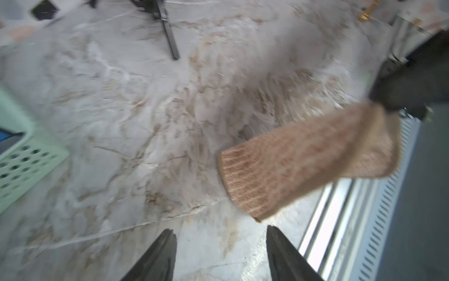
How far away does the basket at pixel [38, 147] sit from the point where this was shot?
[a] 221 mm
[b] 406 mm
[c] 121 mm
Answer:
a
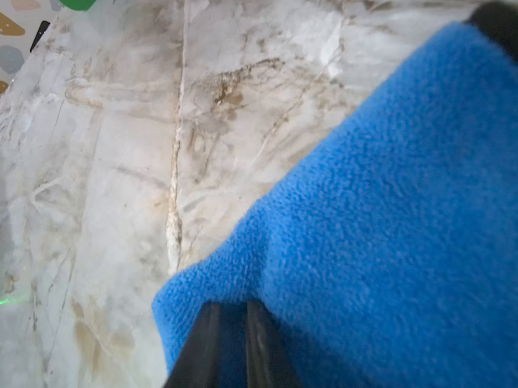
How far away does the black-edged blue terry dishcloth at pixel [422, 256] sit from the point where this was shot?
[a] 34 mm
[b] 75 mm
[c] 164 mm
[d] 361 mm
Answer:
b
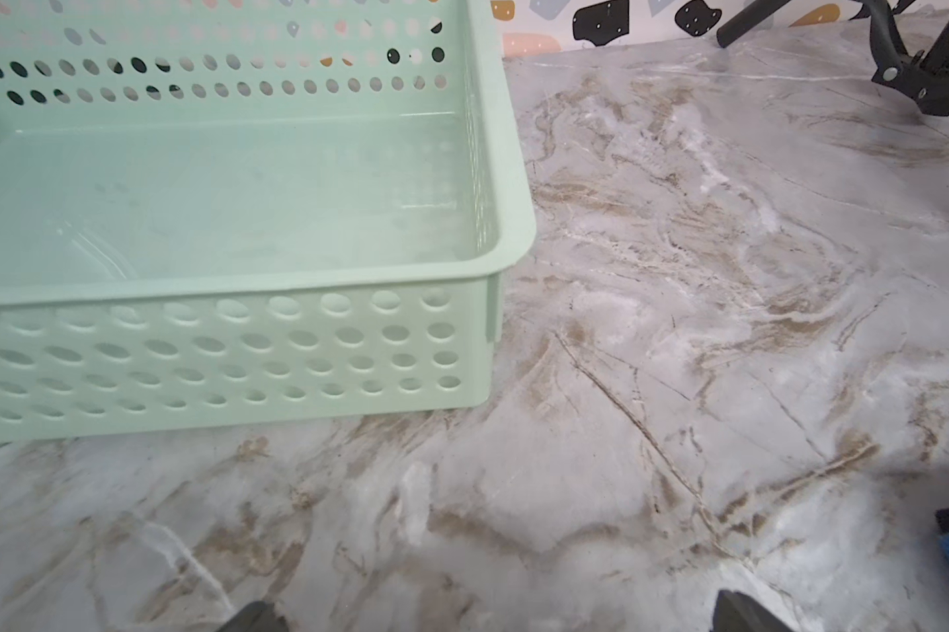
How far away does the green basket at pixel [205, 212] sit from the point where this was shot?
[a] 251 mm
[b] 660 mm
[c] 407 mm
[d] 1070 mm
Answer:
a
